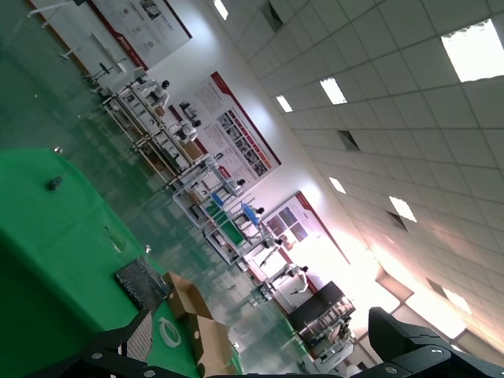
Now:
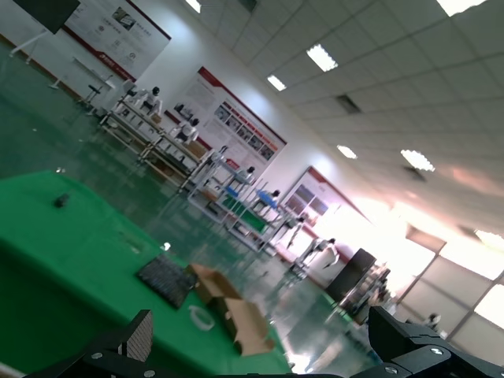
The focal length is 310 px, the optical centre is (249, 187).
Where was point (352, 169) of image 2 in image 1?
[338, 203]
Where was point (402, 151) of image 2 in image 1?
[390, 196]
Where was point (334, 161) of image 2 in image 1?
[322, 191]
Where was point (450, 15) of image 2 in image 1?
[462, 81]
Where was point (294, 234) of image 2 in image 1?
[270, 254]
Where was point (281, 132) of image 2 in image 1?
[278, 152]
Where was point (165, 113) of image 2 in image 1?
[170, 107]
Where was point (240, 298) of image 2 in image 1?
[211, 317]
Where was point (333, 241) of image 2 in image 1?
[306, 269]
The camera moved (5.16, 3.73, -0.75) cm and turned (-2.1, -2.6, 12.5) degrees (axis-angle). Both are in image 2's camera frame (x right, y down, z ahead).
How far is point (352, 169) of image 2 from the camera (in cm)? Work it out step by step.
Match in image 1: (338, 203)
Lens distortion: small
Corrected for the turn = (338, 203) rotated by (2.1, 2.6, -12.5) degrees = (353, 170)
Disparity in x = 353 - 352 = 1 px, too small to triangulate
Depth by eye ≈ 912.5 cm
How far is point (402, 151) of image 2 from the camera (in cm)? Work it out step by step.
Match in image 1: (390, 196)
Lens distortion: small
Corrected for the turn = (390, 196) rotated by (2.1, 2.6, -12.5) degrees = (405, 152)
Disparity in x = 405 - 402 = 3 px, too small to triangulate
Depth by eye ≈ 618.7 cm
